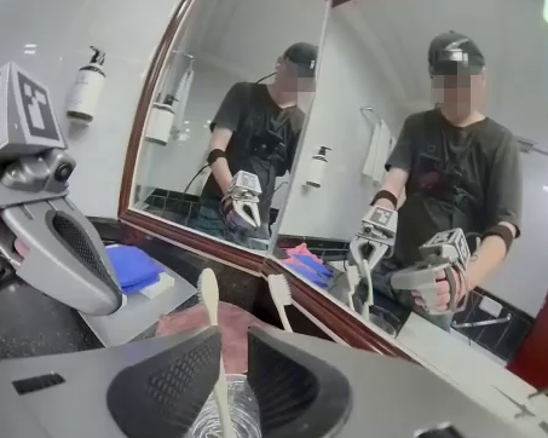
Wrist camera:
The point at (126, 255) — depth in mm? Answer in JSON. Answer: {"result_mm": 263}
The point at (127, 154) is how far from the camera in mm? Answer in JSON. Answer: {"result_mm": 339}
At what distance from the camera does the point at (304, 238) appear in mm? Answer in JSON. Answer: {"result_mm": 880}
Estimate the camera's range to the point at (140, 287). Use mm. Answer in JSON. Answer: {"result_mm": 225}
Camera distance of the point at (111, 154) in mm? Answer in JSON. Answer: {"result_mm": 319}
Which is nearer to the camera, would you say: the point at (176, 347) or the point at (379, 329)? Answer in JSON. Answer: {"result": "point at (176, 347)"}
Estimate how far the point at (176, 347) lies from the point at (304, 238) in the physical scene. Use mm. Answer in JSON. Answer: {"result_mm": 841}
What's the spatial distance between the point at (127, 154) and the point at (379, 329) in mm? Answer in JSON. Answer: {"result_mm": 570}
